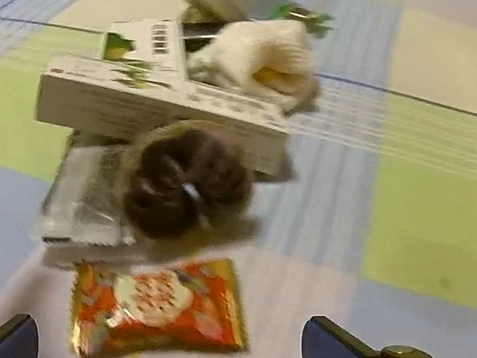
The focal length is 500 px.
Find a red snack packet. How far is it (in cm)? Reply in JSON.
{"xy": [179, 306], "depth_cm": 18.7}
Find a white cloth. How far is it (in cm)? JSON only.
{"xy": [264, 60], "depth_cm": 27.9}
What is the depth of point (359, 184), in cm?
25.5
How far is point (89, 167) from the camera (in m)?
0.233
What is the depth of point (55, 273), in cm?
21.8
